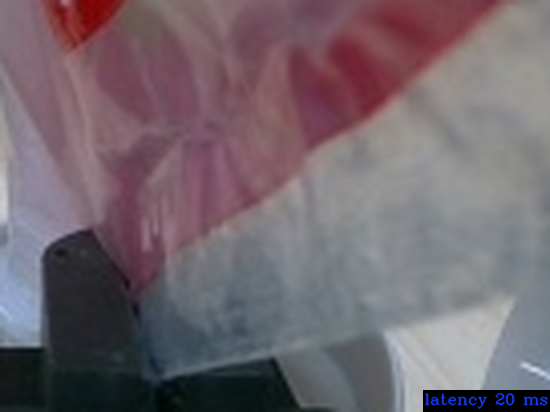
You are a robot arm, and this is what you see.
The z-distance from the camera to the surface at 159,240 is 0.093 metres.
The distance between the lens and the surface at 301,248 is 0.080 metres.
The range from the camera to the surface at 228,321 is 0.085 metres.
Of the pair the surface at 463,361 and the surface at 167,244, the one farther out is the surface at 463,361.
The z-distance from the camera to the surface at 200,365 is 0.086 metres.
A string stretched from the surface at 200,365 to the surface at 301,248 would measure 0.016 metres.
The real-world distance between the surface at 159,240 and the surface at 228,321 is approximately 0.013 metres.
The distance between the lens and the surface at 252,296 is 0.083 metres.
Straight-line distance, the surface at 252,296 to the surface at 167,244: 0.013 metres.
